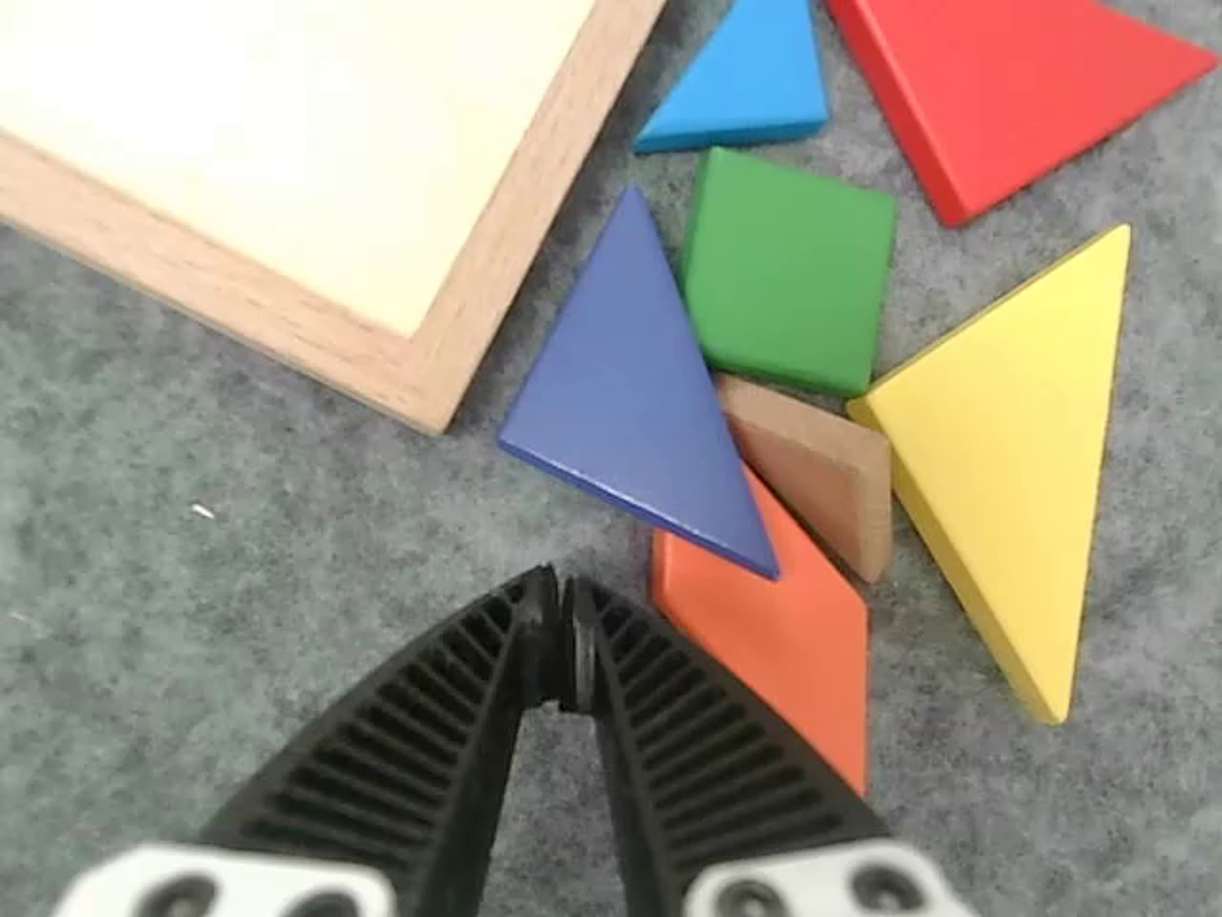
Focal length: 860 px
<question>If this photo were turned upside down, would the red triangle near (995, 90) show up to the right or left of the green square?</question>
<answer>left</answer>
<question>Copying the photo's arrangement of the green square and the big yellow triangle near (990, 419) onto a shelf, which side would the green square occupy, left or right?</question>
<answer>left</answer>
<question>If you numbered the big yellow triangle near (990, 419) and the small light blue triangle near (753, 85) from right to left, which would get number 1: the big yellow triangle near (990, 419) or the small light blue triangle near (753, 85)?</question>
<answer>the big yellow triangle</answer>
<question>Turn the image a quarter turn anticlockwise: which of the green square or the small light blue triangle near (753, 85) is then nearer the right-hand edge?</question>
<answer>the green square</answer>
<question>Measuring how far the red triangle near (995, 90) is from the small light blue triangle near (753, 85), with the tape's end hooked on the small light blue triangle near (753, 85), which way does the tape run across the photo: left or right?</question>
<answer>right</answer>
